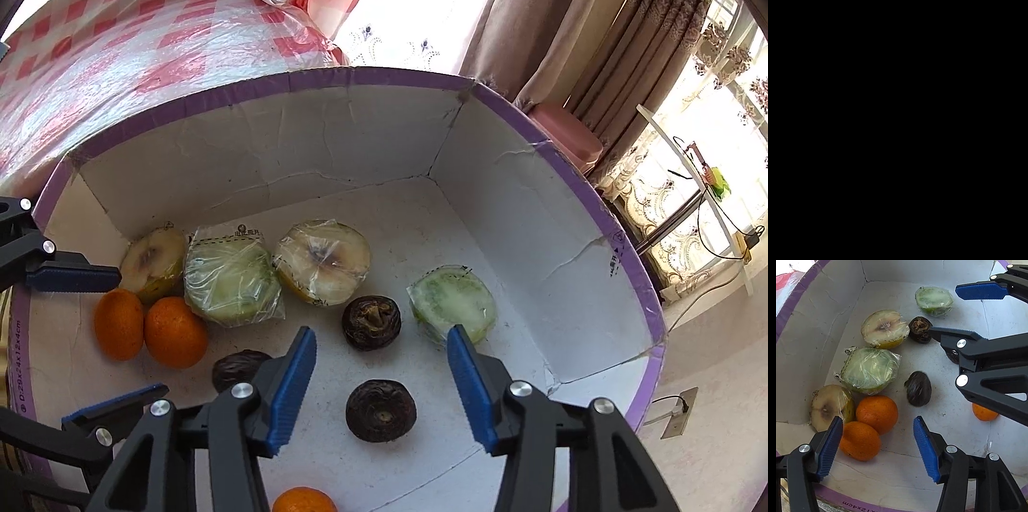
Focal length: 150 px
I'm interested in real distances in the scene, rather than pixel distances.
distance between point column 809, row 323 and point column 1005, row 418 ... 278 mm
point column 809, row 323 depth ... 139 mm
depth at point column 891, row 282 ... 245 mm
point column 835, row 404 to point column 798, row 424 straight line ... 55 mm
Euclidean distance point column 880, row 317 to point column 891, row 282 ... 125 mm
camera depth of point column 1005, row 418 ... 171 mm
